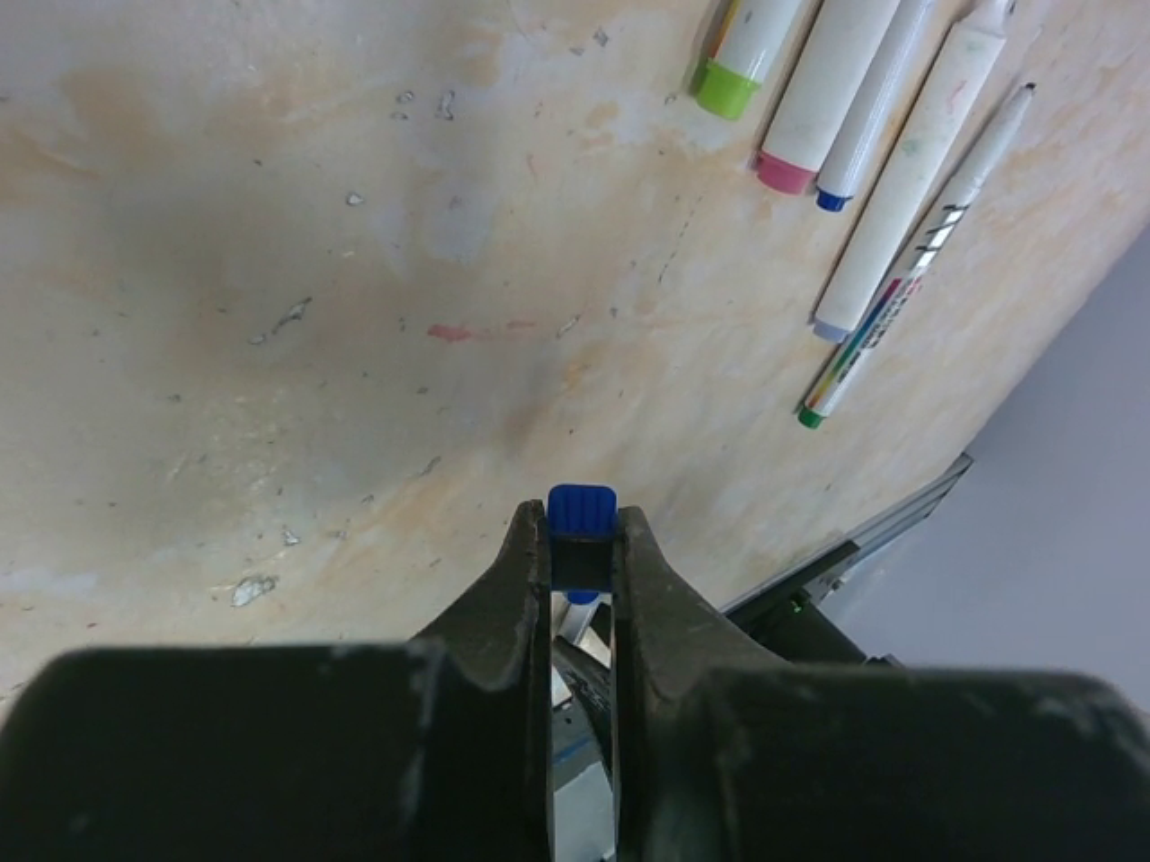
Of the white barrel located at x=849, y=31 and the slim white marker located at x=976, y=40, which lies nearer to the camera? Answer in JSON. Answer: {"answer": "white barrel"}
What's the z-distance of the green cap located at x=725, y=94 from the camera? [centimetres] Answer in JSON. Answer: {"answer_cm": 12.4}
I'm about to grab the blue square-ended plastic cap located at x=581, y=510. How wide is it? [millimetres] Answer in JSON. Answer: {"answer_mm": 14}
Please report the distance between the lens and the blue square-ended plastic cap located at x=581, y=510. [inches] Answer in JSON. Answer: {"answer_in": 5.5}
